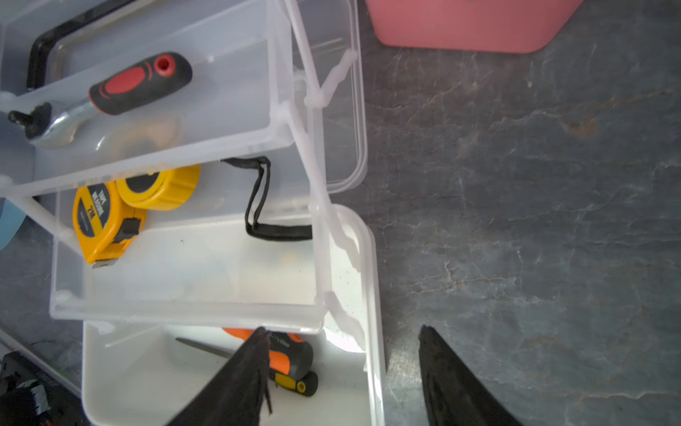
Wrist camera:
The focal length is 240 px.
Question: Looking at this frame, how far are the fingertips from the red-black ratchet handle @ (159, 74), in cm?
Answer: About 15.2 cm from the red-black ratchet handle @ (159, 74).

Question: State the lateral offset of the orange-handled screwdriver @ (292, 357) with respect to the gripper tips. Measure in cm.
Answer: Something like 4.2 cm to the left.

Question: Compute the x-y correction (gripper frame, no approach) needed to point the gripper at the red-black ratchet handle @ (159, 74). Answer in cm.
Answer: To line the gripper up with the red-black ratchet handle @ (159, 74) in its own frame, it should move 9.6 cm to the left and 9.1 cm up.

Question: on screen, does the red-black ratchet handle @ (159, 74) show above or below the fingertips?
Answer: In the picture, the red-black ratchet handle @ (159, 74) is above the fingertips.

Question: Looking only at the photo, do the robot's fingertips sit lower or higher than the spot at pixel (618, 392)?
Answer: In the photo, the robot's fingertips appear higher than the spot at pixel (618, 392).

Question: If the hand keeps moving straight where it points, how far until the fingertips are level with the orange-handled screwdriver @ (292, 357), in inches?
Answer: Approx. 2.6 in.

